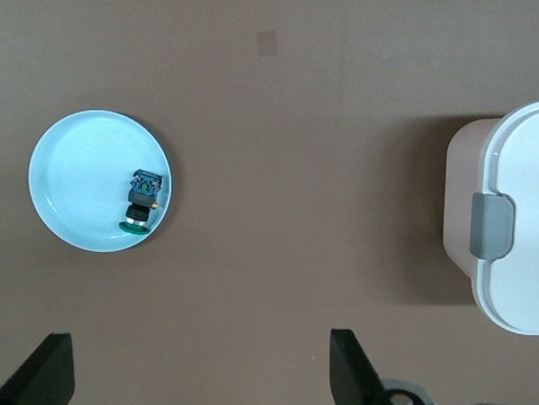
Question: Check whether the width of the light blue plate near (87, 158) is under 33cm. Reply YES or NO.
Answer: YES

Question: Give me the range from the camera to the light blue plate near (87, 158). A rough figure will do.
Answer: 22in

